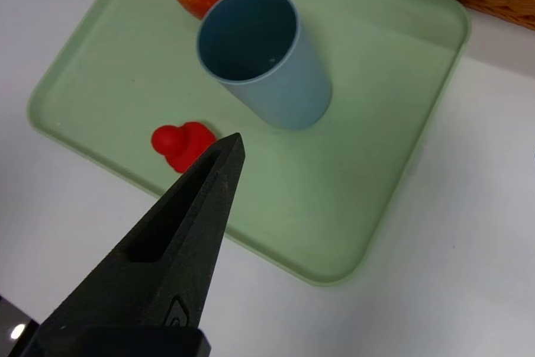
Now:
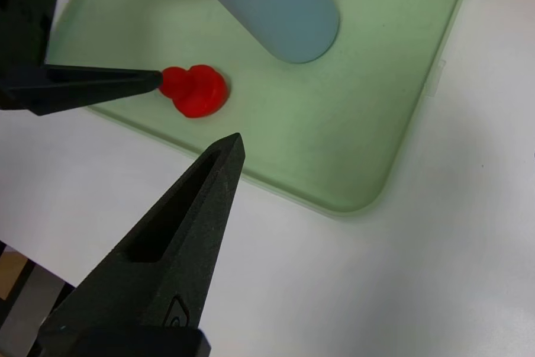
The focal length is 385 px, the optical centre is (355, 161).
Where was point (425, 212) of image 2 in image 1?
[402, 286]
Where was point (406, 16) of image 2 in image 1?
[396, 93]
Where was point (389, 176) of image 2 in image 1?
[371, 247]
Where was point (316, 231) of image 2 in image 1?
[297, 297]
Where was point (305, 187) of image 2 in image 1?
[289, 252]
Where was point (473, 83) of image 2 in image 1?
[454, 164]
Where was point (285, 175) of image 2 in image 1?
[270, 238]
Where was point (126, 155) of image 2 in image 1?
[112, 203]
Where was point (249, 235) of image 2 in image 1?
[231, 296]
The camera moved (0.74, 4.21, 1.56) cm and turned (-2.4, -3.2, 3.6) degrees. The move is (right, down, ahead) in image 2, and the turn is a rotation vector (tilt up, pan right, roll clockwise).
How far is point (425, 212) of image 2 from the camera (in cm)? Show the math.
In image 1: (402, 286)
Lens distortion: small
With the camera's turn undone = (402, 286) rotated by (2.4, 3.2, -3.6) degrees = (431, 266)
Disparity in y = 266 - 212 = 54 px
Pixels from centre = 266 - 161 = 105 px
Depth = (focal length × move down - pixels from centre × move ahead) / disparity = (385 × 4.21 - 105 × 1.56) / 54 = (1620.85 - 163.8) / 54 = 1457.05 / 54 = 27.0 cm
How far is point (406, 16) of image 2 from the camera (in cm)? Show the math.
In image 1: (396, 93)
Lens distortion: small
With the camera's turn undone = (396, 93) rotated by (2.4, 3.2, -3.6) degrees = (413, 73)
Disparity in y = 73 - 16 = 57 px
Pixels from centre = 73 - 161 = -88 px
Depth = (focal length × move down - pixels from centre × move ahead) / disparity = (385 × 4.21 - (-88) × 1.56) / 57 = (1620.85 - (-137.28)) / 57 = 1758.13 / 57 = 30.8 cm
